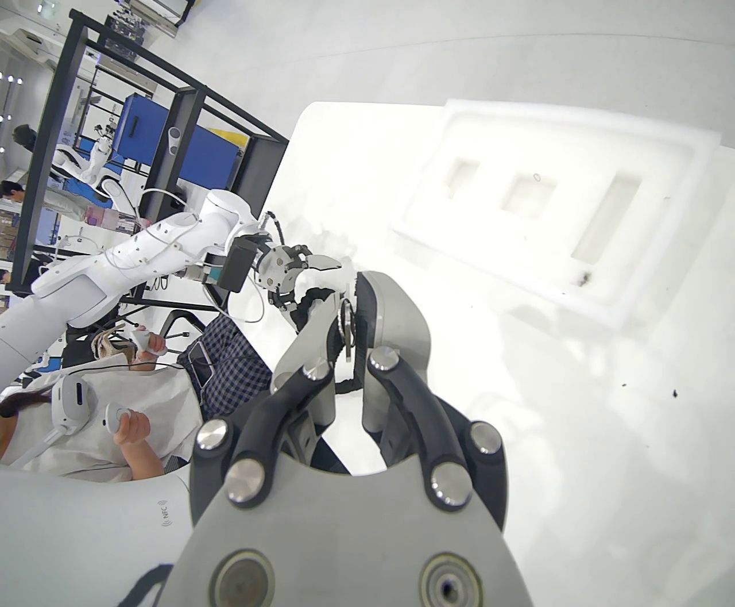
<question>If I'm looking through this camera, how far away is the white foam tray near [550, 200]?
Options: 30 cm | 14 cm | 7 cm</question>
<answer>30 cm</answer>
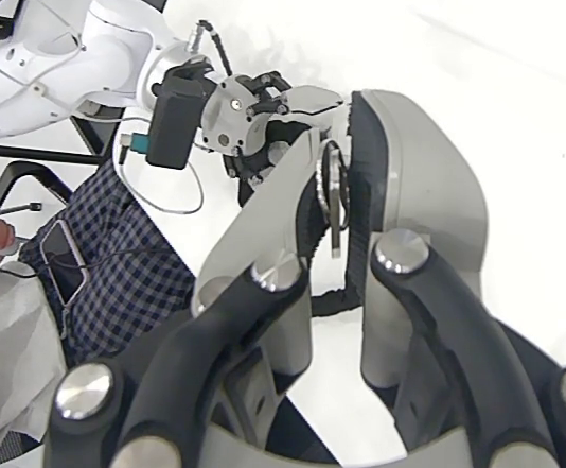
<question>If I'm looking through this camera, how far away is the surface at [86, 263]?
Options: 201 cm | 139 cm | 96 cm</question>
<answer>96 cm</answer>
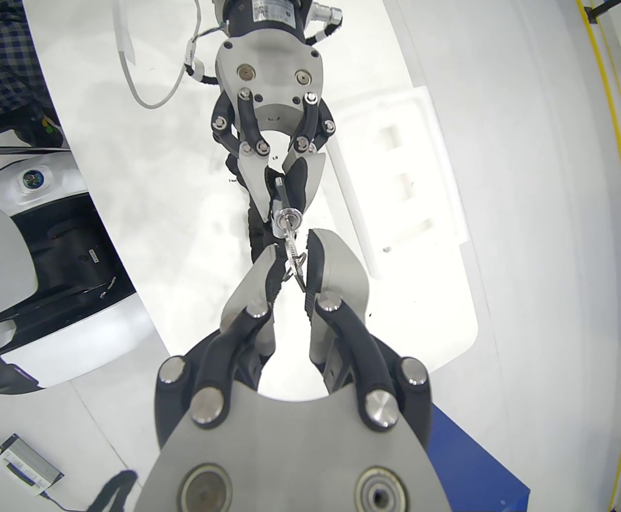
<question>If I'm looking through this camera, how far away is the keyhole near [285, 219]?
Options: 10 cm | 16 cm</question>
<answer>16 cm</answer>
